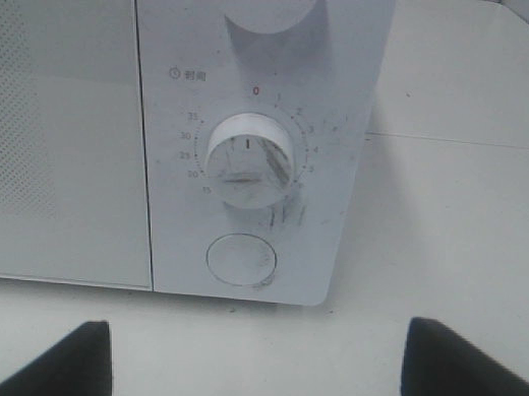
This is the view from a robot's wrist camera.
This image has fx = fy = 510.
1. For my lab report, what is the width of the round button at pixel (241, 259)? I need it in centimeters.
3.5cm.
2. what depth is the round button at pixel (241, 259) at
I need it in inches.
10.2in.
